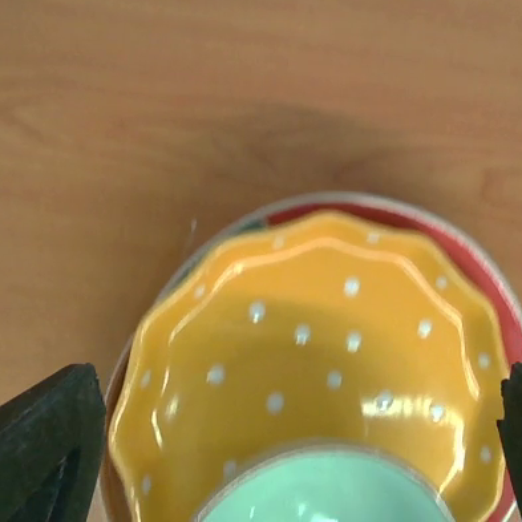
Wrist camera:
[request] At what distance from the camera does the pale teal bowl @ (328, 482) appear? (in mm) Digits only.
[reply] 208
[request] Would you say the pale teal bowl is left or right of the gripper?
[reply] right
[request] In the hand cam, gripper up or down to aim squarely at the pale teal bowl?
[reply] down
